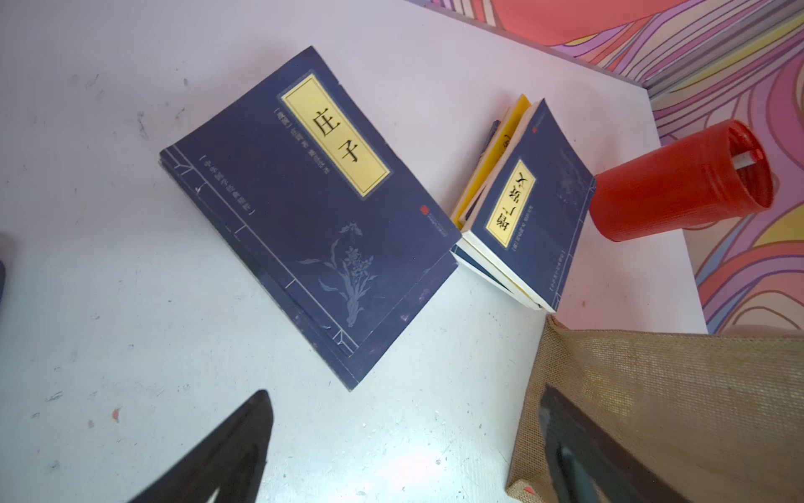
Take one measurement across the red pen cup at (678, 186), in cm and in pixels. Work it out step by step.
True size ≈ 10.7 cm
Opposite edges: (665, 146), (693, 229)
Size in the image = √((693 - 665)² + (229 - 146)²) = 88 px
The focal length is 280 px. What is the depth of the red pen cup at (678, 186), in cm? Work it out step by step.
Depth = focal length × true size / size in the image = 280 × 10.7 / 88 = 34.0 cm
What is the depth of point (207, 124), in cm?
19.7
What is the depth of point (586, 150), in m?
0.46
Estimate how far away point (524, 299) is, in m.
0.31
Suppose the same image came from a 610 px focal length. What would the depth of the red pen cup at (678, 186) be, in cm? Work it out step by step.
Depth = focal length × true size / size in the image = 610 × 10.7 / 88 = 74.2 cm
